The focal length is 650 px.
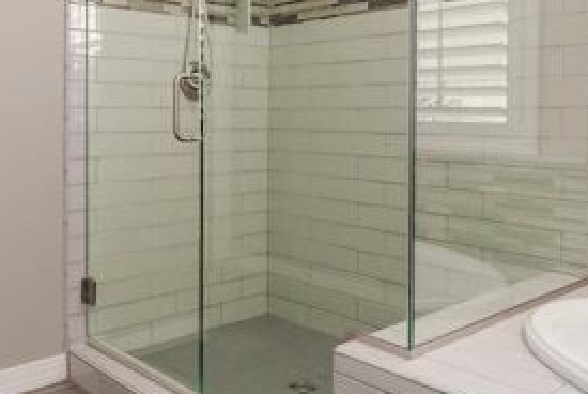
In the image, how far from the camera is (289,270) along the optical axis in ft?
7.98

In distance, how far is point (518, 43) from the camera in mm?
2113

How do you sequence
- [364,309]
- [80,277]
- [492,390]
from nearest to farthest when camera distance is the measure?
[492,390]
[364,309]
[80,277]

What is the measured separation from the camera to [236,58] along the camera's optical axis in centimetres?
231

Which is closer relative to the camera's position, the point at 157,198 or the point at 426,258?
the point at 426,258

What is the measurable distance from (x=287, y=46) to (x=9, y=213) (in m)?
1.18

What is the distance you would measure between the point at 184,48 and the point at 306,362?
3.83 ft

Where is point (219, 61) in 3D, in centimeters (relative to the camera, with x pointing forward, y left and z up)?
(230, 28, 49)

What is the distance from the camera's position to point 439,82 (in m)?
1.83

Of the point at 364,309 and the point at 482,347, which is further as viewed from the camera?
the point at 364,309

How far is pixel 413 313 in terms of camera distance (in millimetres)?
1608

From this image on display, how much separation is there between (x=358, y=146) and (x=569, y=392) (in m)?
1.01

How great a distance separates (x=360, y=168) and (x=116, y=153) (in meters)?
0.94

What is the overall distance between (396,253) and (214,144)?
730 millimetres

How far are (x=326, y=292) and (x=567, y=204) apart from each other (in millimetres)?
828

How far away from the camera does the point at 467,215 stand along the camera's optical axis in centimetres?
198

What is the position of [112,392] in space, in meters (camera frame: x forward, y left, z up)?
(2.29, 0.64, -0.68)

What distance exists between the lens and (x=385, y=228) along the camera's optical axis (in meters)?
2.06

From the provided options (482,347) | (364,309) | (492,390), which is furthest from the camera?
(364,309)

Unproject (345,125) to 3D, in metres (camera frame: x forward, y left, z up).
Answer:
(2.23, -0.16, 0.25)

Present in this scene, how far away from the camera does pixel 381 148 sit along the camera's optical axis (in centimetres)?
205

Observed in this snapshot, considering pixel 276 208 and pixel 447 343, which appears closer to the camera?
pixel 447 343

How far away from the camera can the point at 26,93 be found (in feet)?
7.45
